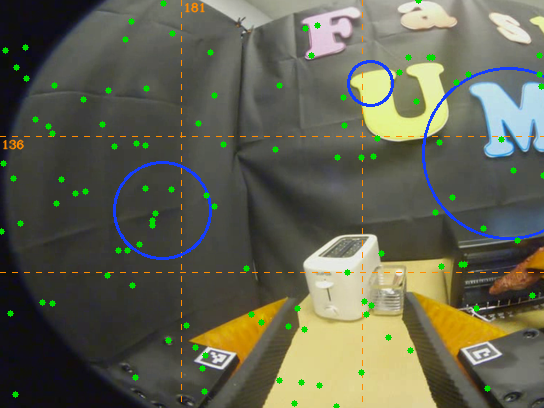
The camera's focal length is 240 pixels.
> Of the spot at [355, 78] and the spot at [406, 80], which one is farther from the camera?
the spot at [355, 78]
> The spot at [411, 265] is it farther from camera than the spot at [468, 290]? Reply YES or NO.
YES
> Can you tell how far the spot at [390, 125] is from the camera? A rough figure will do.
approximately 68 centimetres
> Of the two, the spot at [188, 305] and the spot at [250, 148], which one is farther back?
the spot at [250, 148]
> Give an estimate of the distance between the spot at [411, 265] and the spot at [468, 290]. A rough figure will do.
approximately 38 centimetres
